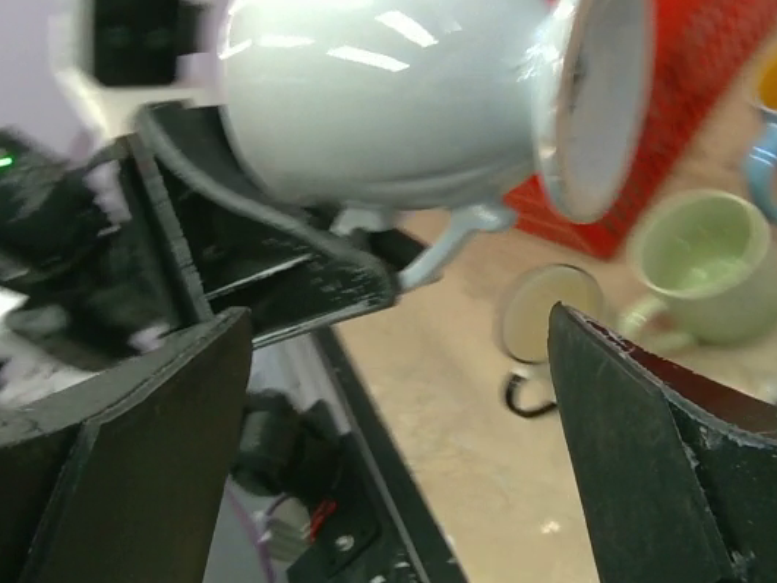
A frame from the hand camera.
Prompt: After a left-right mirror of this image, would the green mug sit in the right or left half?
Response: left

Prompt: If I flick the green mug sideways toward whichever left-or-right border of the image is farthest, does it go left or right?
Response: left

